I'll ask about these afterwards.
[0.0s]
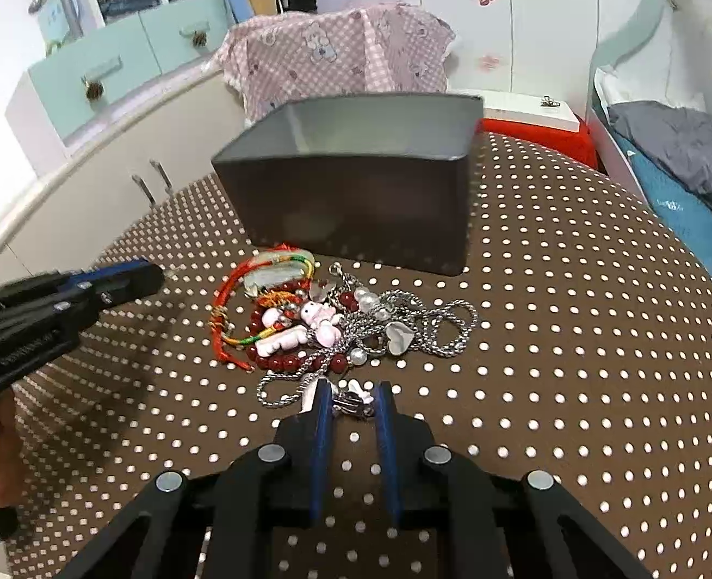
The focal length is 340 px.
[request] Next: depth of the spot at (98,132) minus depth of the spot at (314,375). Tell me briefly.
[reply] Looks like 46.0 cm.
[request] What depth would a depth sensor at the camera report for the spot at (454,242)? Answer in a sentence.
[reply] It's about 15.6 cm away.
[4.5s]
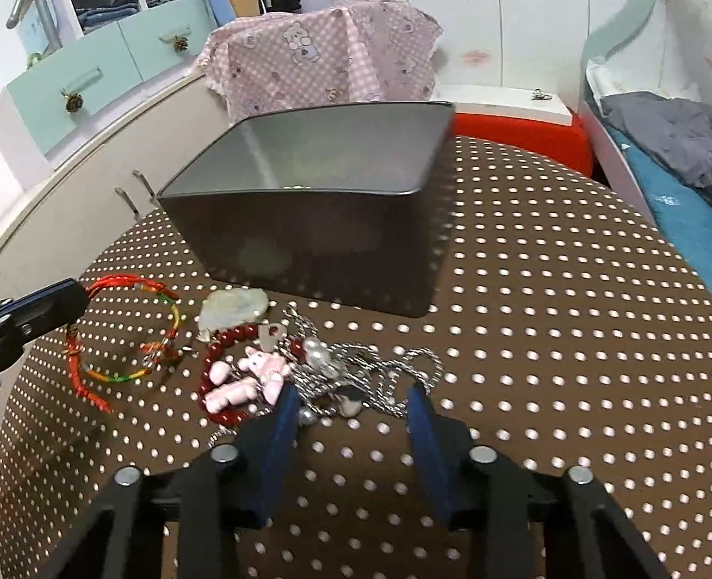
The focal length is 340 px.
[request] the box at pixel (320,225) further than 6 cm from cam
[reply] yes
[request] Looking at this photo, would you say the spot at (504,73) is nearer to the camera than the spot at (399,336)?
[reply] no
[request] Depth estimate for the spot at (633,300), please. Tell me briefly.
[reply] Around 13.4 cm.
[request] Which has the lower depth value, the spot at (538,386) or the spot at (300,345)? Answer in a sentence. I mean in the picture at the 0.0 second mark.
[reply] The closer one is the spot at (538,386).
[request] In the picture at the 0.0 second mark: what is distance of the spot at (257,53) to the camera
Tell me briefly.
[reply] Close to 81.5 cm.
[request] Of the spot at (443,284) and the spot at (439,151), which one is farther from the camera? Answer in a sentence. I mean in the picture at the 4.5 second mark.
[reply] It would be the spot at (443,284).
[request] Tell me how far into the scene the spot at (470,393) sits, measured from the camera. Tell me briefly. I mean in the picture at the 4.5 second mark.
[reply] Roughly 12.6 cm.
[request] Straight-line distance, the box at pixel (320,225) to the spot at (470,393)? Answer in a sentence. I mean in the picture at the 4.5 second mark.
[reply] That's roughly 9.0 cm.
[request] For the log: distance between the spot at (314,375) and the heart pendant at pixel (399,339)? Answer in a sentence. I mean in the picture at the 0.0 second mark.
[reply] They're about 4.1 cm apart.
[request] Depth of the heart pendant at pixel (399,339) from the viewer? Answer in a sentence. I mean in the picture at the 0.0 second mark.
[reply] I'd say 14.3 cm.
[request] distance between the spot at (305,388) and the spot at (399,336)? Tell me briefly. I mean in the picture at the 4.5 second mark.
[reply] Straight line: 4.8 cm.
